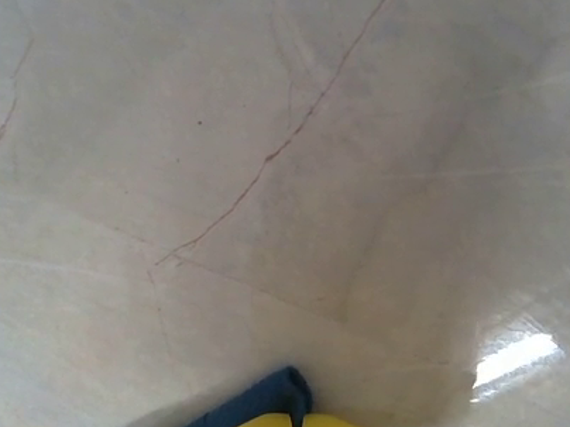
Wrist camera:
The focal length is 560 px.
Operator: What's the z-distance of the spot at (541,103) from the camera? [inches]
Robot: Roughly 2.6 inches from the viewpoint.
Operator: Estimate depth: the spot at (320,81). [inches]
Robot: Its depth is about 2.9 inches.
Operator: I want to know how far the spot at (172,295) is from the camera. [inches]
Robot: Around 3.6 inches.
